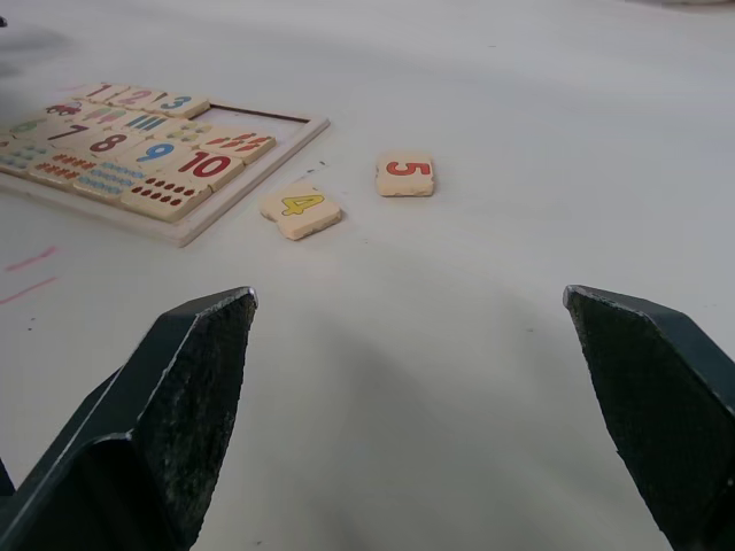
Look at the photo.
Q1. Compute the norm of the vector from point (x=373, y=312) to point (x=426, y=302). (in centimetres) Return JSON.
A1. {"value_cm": 2.0}

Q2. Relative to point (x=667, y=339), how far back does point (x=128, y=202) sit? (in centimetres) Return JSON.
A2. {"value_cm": 14.3}

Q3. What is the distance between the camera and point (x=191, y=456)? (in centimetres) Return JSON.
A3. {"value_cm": 6.7}

